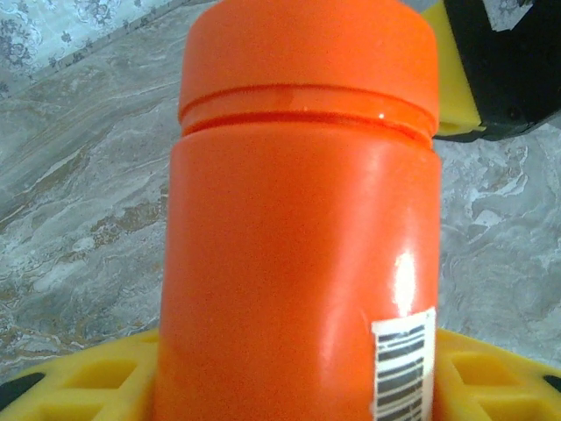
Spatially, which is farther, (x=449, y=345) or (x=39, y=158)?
(x=39, y=158)

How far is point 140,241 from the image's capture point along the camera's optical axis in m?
0.302

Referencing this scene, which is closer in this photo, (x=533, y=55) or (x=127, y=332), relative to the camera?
(x=533, y=55)

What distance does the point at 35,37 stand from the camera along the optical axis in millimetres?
380

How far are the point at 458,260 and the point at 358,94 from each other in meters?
0.337

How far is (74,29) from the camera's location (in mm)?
412

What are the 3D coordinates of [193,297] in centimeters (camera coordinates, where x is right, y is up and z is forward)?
(-1.5, -1.4, 5.6)

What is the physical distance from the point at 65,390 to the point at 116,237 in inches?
10.58

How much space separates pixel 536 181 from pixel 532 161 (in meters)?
0.033

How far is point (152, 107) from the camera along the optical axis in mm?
390

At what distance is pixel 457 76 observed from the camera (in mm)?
142

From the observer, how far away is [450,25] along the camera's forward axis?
0.145m

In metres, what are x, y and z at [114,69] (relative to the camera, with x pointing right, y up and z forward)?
(-0.207, 0.171, 0.413)

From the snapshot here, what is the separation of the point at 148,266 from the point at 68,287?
0.062 meters

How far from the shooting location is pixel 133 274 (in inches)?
11.25

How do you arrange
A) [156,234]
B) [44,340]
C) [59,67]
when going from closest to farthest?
1. [44,340]
2. [156,234]
3. [59,67]

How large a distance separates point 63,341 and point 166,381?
0.250 m

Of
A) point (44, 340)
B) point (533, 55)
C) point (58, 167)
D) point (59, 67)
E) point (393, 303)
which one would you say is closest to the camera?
point (393, 303)

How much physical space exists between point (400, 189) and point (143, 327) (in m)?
0.263

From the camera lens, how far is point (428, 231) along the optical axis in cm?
6.0

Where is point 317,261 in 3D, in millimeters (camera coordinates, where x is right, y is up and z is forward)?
(5, -7, 51)

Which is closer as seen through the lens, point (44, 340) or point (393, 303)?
point (393, 303)

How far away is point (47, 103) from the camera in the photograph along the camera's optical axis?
37.0cm
